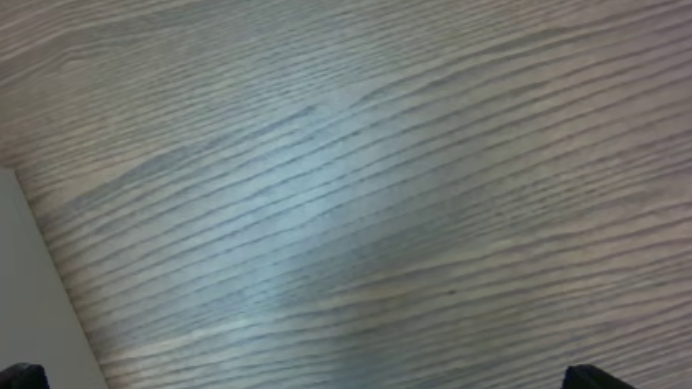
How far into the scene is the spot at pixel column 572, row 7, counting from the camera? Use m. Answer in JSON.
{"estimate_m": 0.362}
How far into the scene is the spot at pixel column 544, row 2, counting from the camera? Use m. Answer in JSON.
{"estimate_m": 0.361}
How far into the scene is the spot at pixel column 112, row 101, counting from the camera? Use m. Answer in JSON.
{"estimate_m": 0.351}
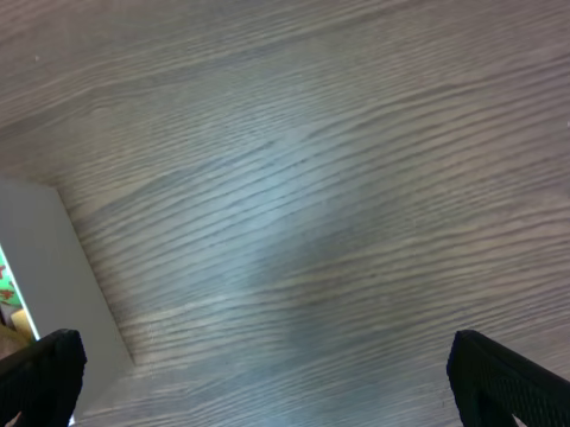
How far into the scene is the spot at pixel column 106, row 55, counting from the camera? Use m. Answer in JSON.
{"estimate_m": 0.356}
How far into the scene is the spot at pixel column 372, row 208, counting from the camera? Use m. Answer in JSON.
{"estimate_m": 0.350}
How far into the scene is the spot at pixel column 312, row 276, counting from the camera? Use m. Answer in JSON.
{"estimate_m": 0.349}
